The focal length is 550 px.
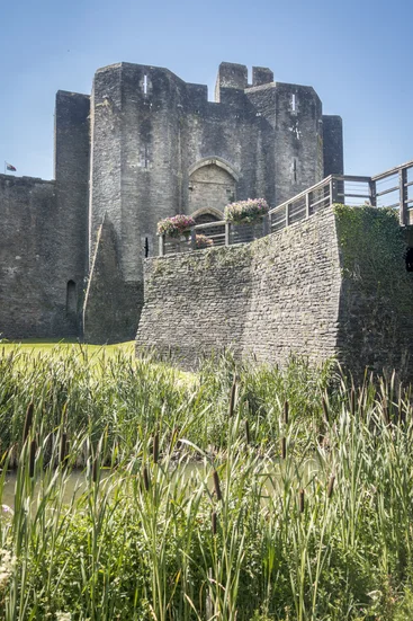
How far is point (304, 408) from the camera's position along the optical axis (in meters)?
8.76

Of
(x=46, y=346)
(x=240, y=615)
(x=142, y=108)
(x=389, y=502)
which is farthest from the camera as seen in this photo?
(x=142, y=108)

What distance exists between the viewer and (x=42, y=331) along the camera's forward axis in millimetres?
24681

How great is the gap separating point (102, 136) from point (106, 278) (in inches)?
240

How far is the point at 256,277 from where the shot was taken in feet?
49.3

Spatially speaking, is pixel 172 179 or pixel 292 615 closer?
pixel 292 615

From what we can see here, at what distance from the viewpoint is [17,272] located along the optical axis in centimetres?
2471

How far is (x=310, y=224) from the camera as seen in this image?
12.3 metres

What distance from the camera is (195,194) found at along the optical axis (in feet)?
81.2

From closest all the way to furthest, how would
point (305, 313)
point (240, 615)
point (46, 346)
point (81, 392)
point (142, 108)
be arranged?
point (240, 615) → point (81, 392) → point (305, 313) → point (46, 346) → point (142, 108)

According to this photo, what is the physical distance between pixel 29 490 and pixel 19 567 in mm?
474

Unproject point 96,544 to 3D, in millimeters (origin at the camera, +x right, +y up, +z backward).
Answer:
(-577, -1225, -2863)

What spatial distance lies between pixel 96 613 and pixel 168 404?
5209mm

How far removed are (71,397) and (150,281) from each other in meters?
10.1

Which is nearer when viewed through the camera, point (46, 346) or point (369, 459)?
point (369, 459)

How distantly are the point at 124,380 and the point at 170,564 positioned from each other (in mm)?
5343

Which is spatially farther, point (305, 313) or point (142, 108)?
point (142, 108)

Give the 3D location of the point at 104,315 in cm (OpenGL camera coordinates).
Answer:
(-409, -18, -2201)

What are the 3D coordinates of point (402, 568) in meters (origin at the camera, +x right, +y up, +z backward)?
(1.47, -1.94, -4.09)

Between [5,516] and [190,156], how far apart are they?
22.0 m

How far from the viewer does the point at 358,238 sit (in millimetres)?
11155

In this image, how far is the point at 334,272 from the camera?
1116 centimetres

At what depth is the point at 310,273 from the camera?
40.0ft
